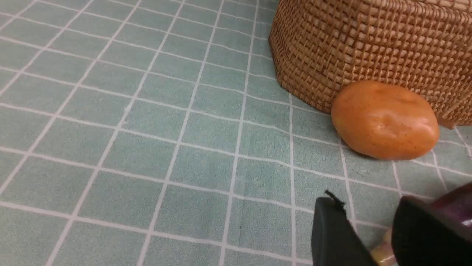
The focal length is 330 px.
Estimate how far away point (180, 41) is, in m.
0.380
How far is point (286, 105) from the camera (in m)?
0.337
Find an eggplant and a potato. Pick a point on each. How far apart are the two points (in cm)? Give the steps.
Eggplant: at (457, 206), depth ~ 23.9 cm
Potato: at (384, 119), depth ~ 27.3 cm
Gap in the image plane ~ 7.4 cm
Depth gap = 27.3 - 23.9 = 3.4 cm
Straight-line distance = sqrt(gap in the image plane**2 + depth gap**2) = sqrt(7.4**2 + 3.4**2) = 8.1 cm
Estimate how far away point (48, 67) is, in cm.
30.6
